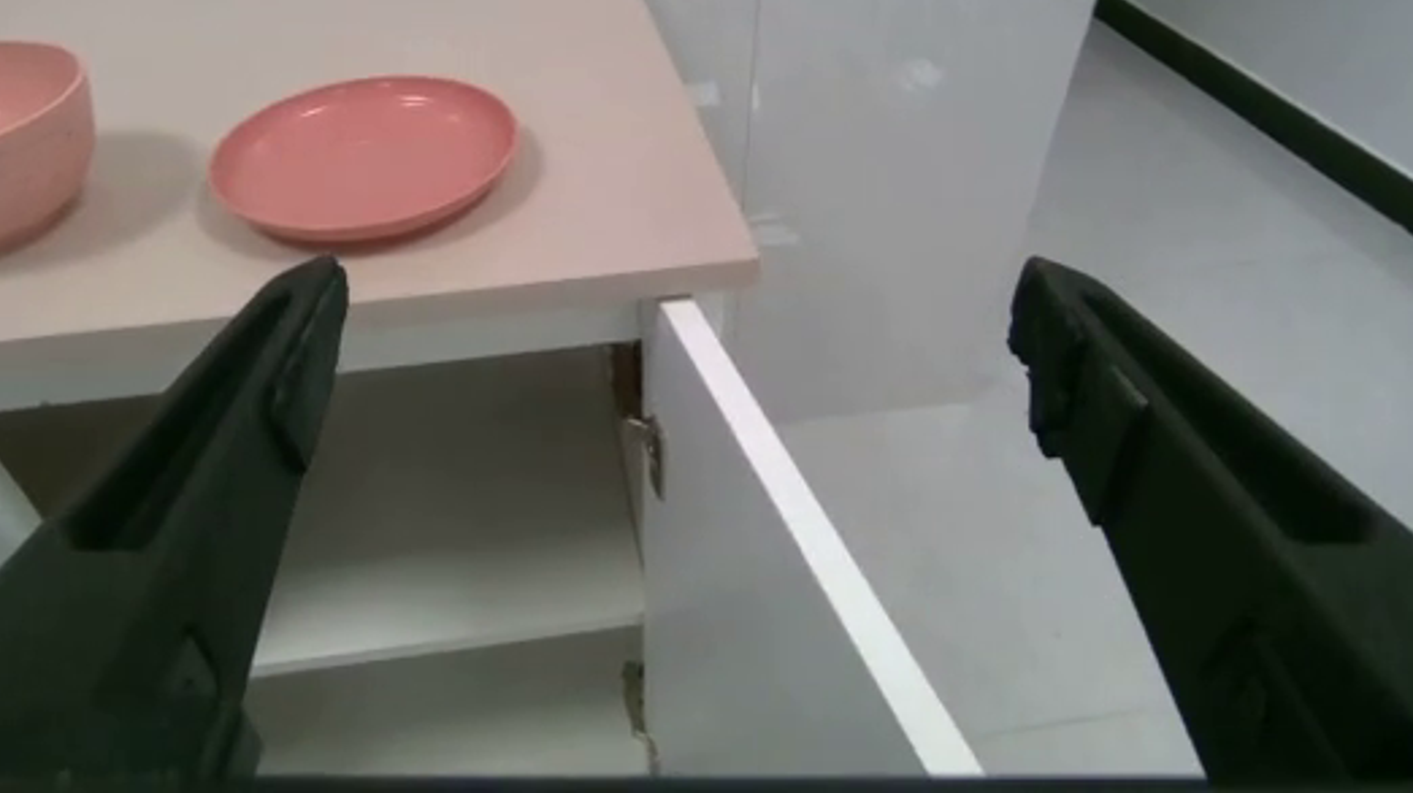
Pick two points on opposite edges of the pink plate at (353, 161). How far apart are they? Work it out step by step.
Physical size ≈ 16.8 cm
Endpoints: (209, 182), (515, 138)
Size in the image = √((515 − 209)² + (182 − 138)²) = 309 px
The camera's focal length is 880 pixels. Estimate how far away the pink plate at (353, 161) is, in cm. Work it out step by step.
Distance from the camera = focal length × physical size / size in the image = 880 × 16.8 / 309 = 47.8 cm
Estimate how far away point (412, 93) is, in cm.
55.5
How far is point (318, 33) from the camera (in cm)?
66.8
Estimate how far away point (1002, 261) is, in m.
1.290
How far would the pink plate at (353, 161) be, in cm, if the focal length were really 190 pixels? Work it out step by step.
Distance from the camera = focal length × physical size / size in the image = 190 × 16.8 / 309 = 10.3 cm
